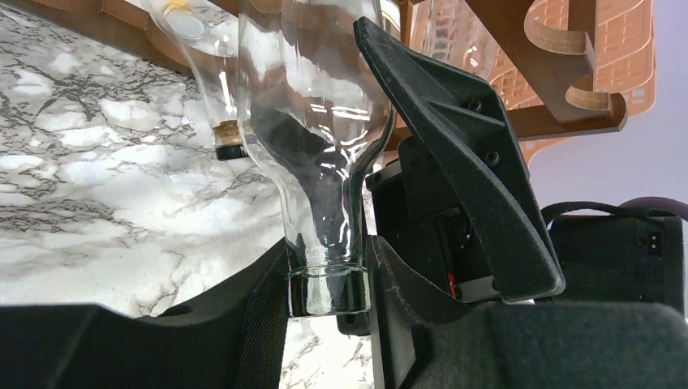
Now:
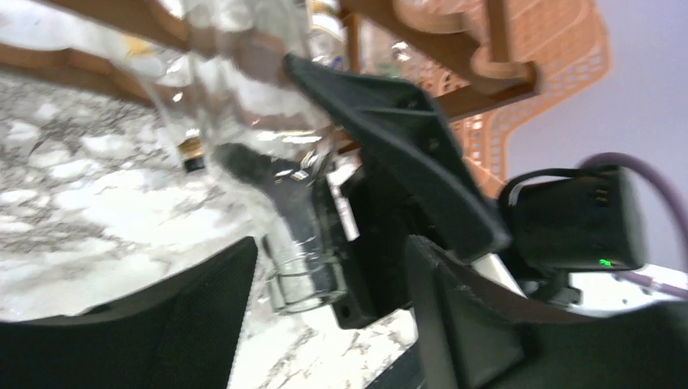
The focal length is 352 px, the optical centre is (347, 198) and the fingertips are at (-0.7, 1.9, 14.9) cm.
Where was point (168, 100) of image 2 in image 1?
[205, 69]
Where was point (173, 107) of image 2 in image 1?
[210, 77]
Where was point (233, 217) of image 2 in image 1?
[254, 211]
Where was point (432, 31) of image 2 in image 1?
[545, 48]
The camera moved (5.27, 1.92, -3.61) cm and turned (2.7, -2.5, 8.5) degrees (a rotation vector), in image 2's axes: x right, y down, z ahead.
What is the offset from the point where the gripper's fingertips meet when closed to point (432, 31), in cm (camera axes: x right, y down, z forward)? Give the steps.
In image 1: (545, 48)
Lens distortion: small
With the camera's turn undone = (545, 48) rotated by (-2.7, 2.5, -8.5) degrees = (538, 35)
Parallax in x = 538 - 432 = 106 px
Pixels from centre = 538 - 347 = 191 px
Depth = (focal length * move right - pixels from centre * move ahead) / parallax = (352 * 5.27 - 191 * (-3.61)) / 106 = (1855.04 - (-689.51)) / 106 = 2544.55 / 106 = 24.0 cm
Right of the camera ≈ 5.9 cm
Down from the camera ≈ -11.6 cm
From the fingertips = (right, down, depth) - fingertips = (5.9, -11.6, 24.0) - (-0.7, 1.9, 14.9) = (6.6, -13.5, 9.1) cm
Between the fingers? no
